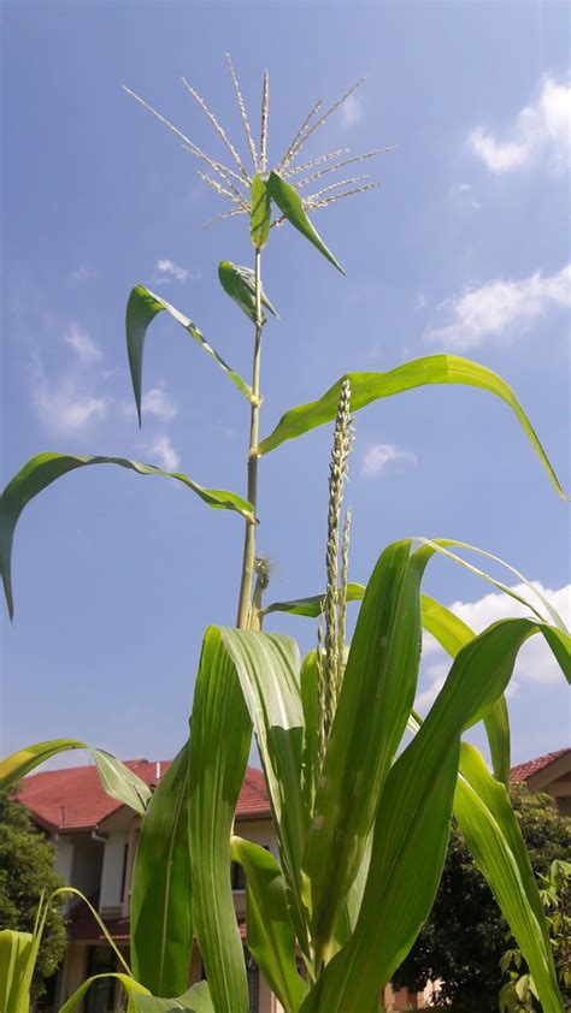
(1) The branching tassel spike seen at x=330, y=561 is how far from the camera in mm?
Solution: 1158
(2) The long narrow leaf seen at x=276, y=742 is how far from the camera in mm?
Solution: 1193
(3) The green corn leaf seen at x=365, y=733 is how far from the camera in mm?
Solution: 1113
(4) The point at x=370, y=759 is how far from the camera in mm?
Solution: 1103
